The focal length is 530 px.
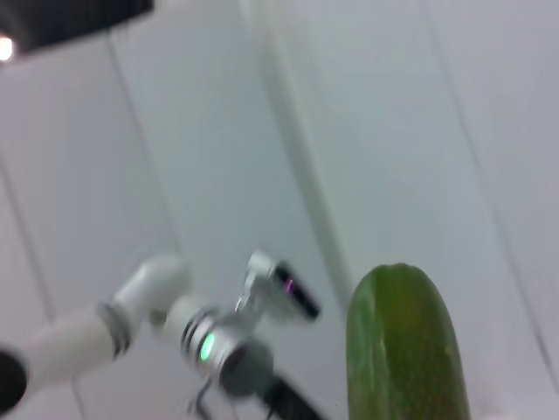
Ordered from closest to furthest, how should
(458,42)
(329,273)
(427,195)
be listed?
(458,42) < (427,195) < (329,273)

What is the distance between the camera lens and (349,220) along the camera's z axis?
44.20 inches

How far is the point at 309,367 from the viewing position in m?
1.381

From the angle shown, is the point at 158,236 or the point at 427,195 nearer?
the point at 427,195

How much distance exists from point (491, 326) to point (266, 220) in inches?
29.53

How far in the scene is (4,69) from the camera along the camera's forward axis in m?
1.445

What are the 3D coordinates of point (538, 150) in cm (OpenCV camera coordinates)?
(24.6, -5.9, 51.9)

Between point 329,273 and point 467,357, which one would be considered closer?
point 467,357

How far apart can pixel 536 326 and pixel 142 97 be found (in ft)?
3.715

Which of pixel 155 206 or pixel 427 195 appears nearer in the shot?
pixel 427 195

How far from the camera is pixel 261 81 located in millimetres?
1358

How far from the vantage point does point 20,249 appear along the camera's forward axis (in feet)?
4.723

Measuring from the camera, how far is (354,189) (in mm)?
1026

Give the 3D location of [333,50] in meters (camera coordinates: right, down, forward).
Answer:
(0.080, -0.271, 0.895)

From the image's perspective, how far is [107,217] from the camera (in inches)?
56.81

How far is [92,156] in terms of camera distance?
4.727ft

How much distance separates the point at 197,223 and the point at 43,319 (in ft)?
1.620

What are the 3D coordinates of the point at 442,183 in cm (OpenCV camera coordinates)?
(20.8, -3.7, 70.3)

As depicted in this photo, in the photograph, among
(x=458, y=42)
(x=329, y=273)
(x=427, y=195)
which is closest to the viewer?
(x=458, y=42)

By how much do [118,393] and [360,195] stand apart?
2.983ft

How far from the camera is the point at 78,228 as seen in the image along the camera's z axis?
1.444 metres

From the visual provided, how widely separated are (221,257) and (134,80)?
526 millimetres

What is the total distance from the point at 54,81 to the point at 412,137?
1.096 m
